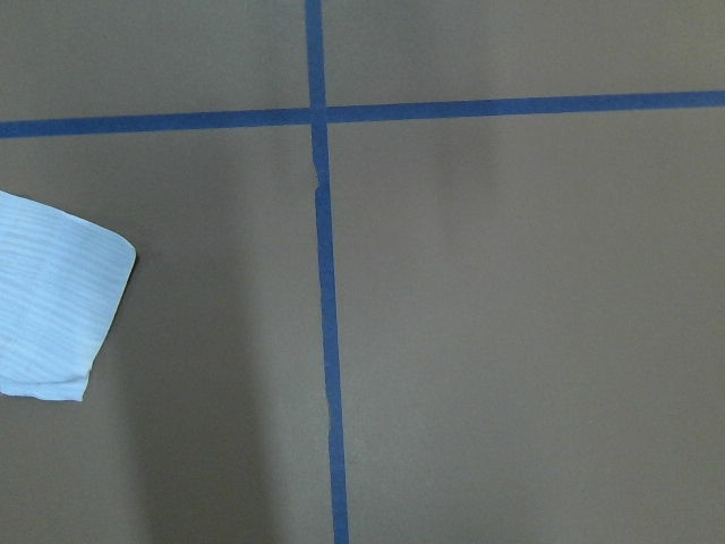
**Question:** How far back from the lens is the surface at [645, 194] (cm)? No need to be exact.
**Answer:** approximately 33 cm

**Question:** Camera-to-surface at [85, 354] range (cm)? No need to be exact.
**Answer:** approximately 33 cm

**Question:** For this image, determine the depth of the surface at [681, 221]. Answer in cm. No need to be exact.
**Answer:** approximately 34 cm

